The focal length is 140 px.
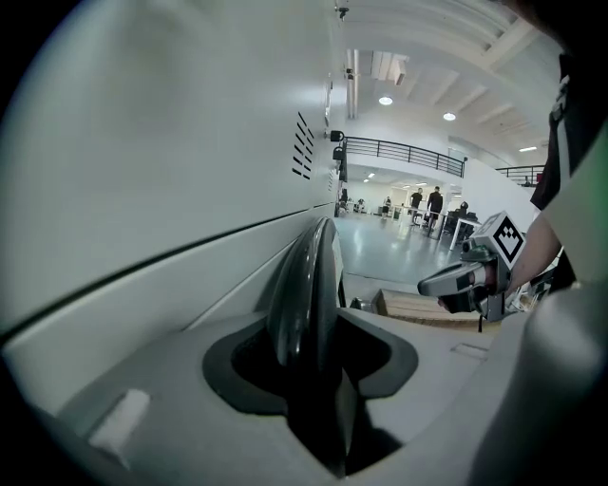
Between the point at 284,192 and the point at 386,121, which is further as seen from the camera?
the point at 386,121

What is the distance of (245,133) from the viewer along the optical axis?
5.4 centimetres

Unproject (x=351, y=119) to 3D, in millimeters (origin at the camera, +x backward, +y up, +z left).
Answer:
(-5329, 5531, -2087)

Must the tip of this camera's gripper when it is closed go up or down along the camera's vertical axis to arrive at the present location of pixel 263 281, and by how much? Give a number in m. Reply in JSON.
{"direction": "up", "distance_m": 0.023}

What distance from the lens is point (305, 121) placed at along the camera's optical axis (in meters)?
0.121

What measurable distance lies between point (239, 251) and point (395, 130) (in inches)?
317.14

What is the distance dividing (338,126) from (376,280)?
1410mm

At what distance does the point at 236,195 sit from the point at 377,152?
7443mm

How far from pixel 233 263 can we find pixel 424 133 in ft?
28.123

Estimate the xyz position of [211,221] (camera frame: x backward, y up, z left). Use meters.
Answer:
(-0.049, 0.007, 0.036)

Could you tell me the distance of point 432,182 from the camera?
5208mm

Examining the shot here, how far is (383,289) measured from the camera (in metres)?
1.236

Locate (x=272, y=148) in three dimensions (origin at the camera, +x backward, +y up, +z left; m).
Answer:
(-0.079, 0.056, 0.021)

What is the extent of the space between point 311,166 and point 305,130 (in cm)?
4.9

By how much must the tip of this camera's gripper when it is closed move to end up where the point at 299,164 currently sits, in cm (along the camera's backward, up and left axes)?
(-2.2, 12.7, 1.5)

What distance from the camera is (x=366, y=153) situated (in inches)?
226.24

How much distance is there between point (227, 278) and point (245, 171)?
0.170 ft

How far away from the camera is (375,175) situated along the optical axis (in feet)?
19.687

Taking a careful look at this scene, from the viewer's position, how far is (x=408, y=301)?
3.499 feet

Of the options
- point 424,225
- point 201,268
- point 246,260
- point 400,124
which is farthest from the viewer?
point 400,124

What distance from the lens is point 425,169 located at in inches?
201.27

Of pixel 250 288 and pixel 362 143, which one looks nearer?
pixel 250 288

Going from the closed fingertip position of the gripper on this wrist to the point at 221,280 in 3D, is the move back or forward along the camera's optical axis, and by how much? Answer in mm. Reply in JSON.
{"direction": "back", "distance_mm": 52}

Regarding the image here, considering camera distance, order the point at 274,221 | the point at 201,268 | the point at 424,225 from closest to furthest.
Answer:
the point at 201,268, the point at 274,221, the point at 424,225

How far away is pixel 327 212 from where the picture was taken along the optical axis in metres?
0.433

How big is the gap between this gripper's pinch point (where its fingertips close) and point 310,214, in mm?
137

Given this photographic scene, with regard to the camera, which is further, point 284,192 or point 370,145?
point 370,145
